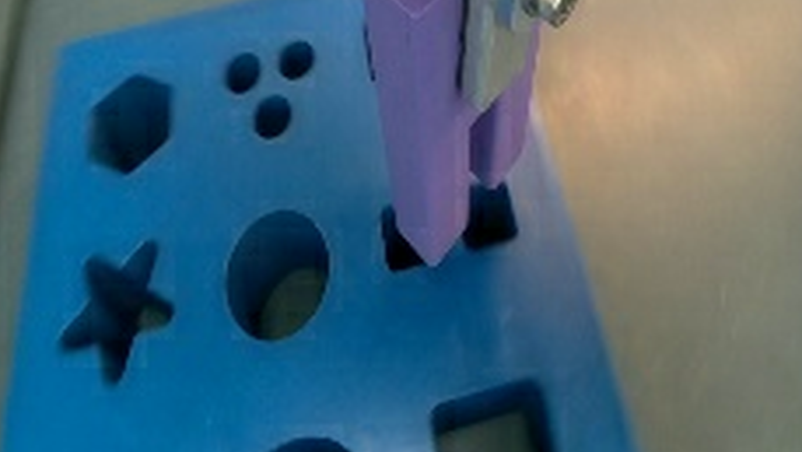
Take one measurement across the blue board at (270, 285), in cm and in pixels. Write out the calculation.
Actual size ~ 23.1 cm
Opposite edges: (29, 285), (586, 285)
Size in pixels = 586 - 29 = 557 px
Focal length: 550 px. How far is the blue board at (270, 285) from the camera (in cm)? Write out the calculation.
Distance from the camera = focal length * actual size / size in pixels = 550 * 23.1 / 557 = 22.8 cm
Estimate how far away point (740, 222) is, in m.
0.281
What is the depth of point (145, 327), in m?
0.243
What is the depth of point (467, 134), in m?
0.167
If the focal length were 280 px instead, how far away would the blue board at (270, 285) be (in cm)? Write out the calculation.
Distance from the camera = focal length * actual size / size in pixels = 280 * 23.1 / 557 = 11.6 cm
